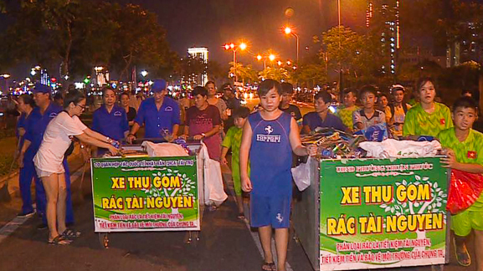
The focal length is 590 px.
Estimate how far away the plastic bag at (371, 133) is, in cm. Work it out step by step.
Edges: (354, 134), (386, 125)
Real size ≈ 33.9 cm
Size in the image = sqrt((386 - 354)^2 + (134 - 125)^2) = 33 px
Depth = focal length * real size / size in the image = 590 * 33.9 / 33 = 606.1 cm
